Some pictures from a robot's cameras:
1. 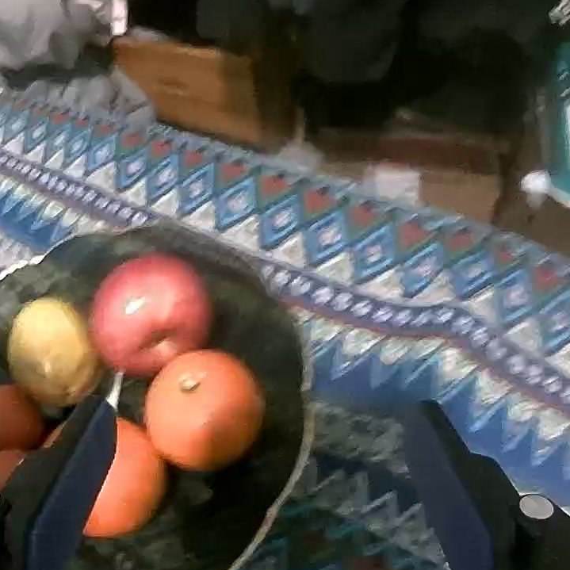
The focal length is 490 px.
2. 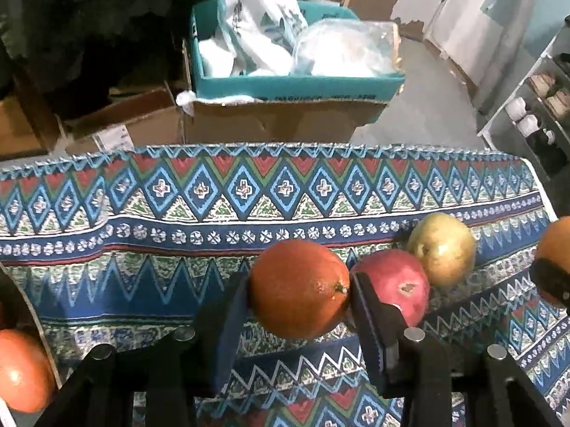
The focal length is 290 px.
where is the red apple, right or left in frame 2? right
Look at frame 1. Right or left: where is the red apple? left
